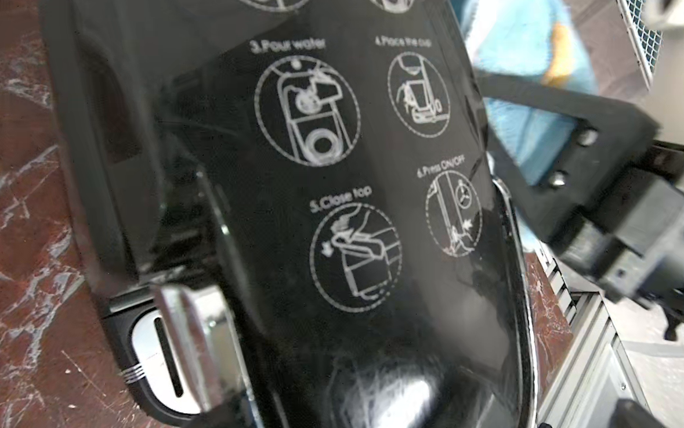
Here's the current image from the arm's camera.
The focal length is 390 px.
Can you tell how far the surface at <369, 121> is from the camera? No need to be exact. 10 centimeters
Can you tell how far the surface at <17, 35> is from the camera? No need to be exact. 28 centimeters
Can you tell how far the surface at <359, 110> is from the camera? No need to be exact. 10 centimeters
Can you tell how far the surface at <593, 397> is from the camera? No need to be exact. 51 centimeters
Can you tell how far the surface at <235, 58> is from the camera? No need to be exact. 9 centimeters
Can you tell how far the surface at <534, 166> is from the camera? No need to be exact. 17 centimeters
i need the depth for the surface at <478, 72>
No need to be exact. 17 centimeters
